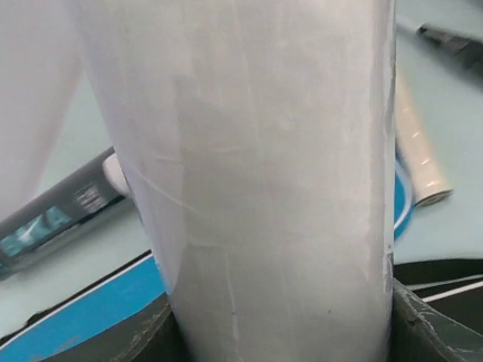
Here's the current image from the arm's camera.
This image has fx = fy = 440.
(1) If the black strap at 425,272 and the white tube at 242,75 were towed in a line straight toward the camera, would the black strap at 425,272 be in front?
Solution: No.
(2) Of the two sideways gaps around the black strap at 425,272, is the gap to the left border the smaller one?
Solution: No.
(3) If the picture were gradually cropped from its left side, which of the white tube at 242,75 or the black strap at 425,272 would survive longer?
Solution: The black strap.
